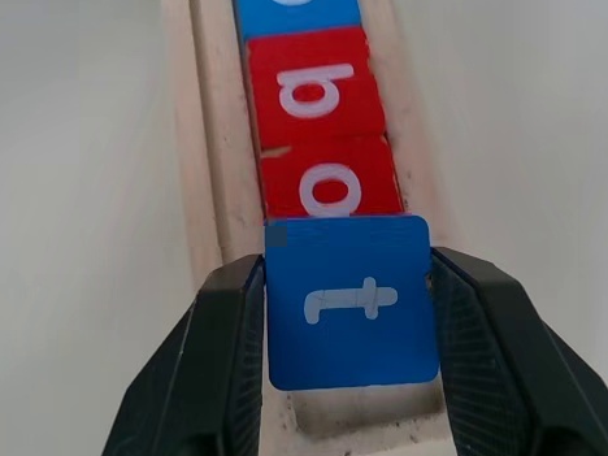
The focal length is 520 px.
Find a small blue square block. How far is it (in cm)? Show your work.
Pixel: (350, 307)
Edge pixels: (345, 218), (355, 386)
Size in pixels = √((355 - 345)² + (386 - 218)²) = 168 px
Actual size ≈ 3.2 cm
Distance = focal length · actual size / size in pixels = 520 · 3.2 / 168 = 9.9 cm
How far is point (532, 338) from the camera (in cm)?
6.6
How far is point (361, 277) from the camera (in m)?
0.09
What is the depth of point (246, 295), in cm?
7.7
